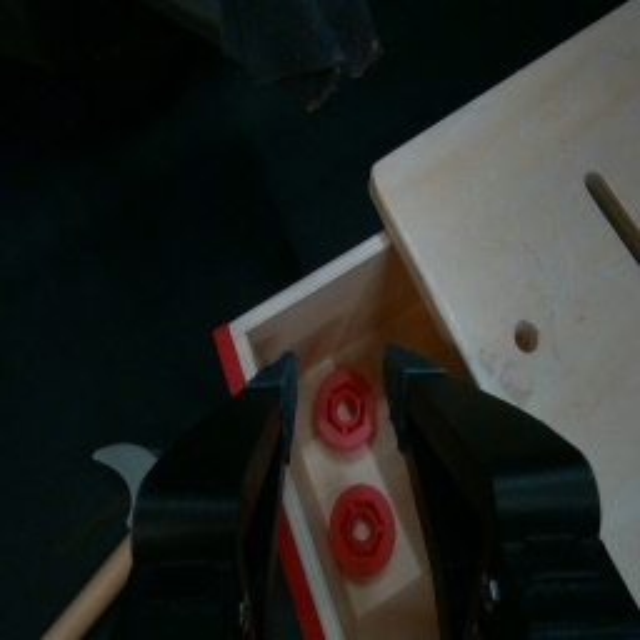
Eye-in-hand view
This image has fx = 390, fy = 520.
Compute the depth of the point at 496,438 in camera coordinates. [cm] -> About 8.0 cm
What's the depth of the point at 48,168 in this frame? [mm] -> About 324 mm
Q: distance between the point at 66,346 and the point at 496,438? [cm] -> About 29.4 cm
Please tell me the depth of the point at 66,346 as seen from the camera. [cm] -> About 27.7 cm
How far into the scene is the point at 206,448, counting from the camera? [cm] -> About 8.3 cm
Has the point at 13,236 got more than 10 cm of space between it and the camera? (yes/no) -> Yes
